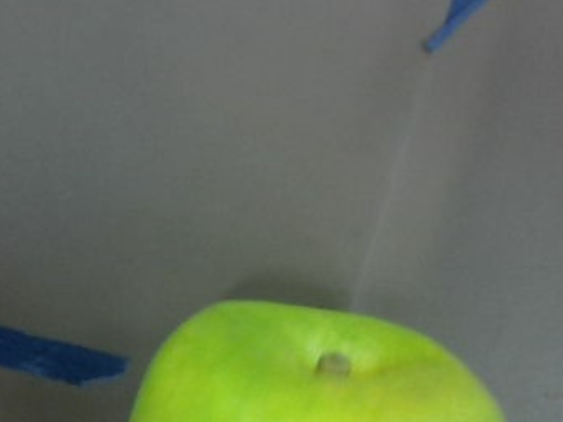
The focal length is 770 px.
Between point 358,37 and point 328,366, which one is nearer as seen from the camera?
point 328,366

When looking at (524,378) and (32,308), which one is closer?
(32,308)

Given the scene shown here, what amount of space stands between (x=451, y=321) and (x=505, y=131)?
0.05 metres

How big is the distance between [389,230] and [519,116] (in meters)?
0.04

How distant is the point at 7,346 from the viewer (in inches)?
7.28

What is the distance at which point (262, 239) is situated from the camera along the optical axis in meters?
0.19

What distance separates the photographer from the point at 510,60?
19.5cm

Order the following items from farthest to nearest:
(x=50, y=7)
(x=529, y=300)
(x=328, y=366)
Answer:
(x=529, y=300)
(x=50, y=7)
(x=328, y=366)

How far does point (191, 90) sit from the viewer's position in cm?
18.4

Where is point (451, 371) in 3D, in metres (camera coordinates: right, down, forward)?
(0.037, 0.035, 0.170)

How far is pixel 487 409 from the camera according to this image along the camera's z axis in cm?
16.9

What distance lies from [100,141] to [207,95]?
0.03 meters

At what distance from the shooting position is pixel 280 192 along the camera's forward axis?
0.19m

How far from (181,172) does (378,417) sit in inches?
3.04

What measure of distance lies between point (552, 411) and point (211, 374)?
0.348ft

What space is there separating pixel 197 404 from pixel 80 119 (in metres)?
0.07

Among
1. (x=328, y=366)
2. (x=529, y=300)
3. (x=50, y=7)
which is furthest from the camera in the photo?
(x=529, y=300)

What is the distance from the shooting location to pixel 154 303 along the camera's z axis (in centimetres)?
18.9

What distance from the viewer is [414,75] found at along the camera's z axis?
192 mm

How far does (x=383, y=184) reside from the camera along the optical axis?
19.4 centimetres

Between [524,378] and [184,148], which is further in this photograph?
[524,378]

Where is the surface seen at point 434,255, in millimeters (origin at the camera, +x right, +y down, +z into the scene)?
(39, 12, 198)

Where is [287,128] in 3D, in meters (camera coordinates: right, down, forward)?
(0.001, -0.020, 0.189)
